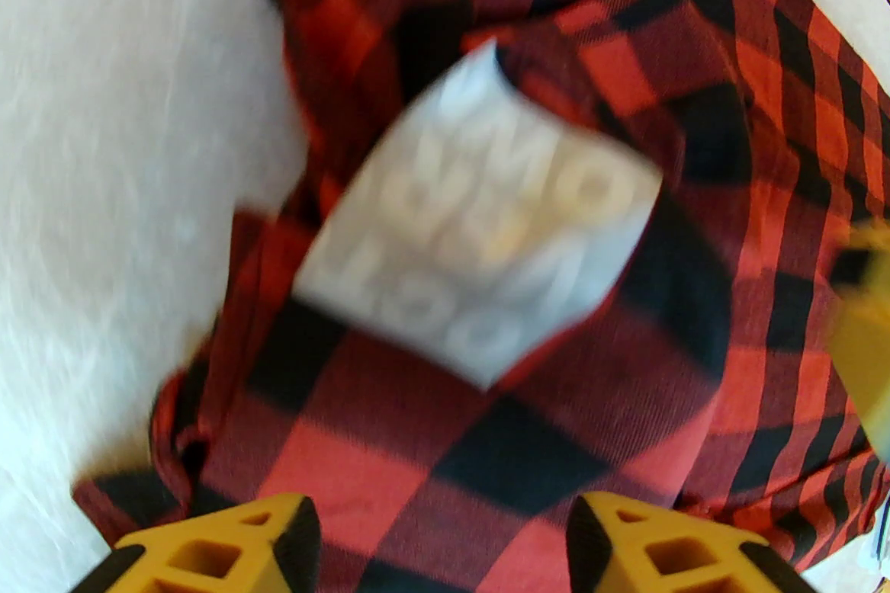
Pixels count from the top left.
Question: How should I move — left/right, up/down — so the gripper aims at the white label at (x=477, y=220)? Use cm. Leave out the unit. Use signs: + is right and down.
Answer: (+1.5, -4.4)

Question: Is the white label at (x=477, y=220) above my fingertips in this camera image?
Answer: yes

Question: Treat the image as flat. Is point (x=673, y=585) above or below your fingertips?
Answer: below

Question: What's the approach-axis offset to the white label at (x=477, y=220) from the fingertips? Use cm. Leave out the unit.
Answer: 2.5

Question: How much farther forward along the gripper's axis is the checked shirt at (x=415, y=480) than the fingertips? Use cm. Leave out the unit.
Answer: 2.1

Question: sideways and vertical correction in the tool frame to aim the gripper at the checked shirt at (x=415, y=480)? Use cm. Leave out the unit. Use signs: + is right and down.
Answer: (+0.2, +2.6)

